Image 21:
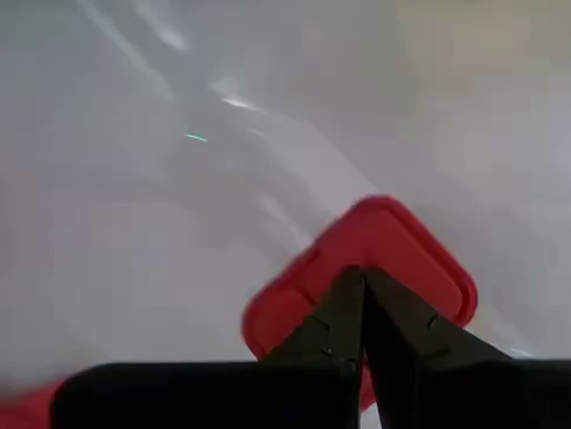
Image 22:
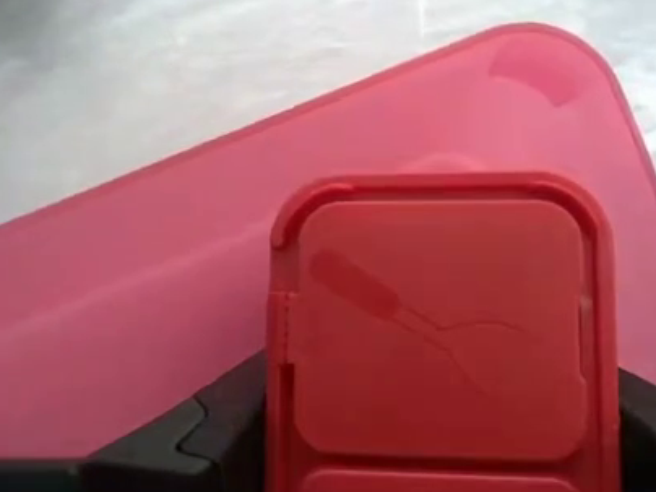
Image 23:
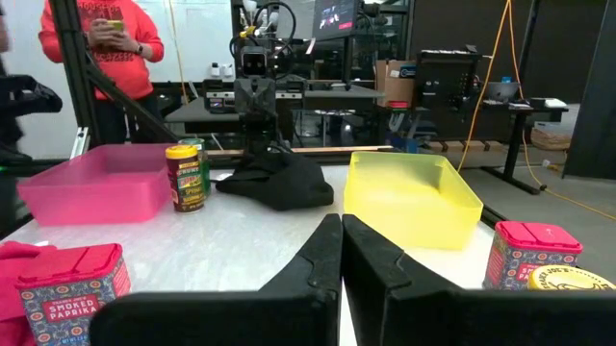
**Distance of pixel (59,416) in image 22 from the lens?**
~17.6 centimeters.

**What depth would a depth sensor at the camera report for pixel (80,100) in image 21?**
~24.0 centimeters.

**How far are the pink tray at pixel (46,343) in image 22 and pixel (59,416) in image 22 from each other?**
~2.4 centimeters.

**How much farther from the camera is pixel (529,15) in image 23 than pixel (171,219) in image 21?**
142.2 centimeters.

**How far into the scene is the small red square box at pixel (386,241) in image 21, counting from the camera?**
~10.9 centimeters.

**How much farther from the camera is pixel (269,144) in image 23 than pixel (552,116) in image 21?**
55.9 centimeters.

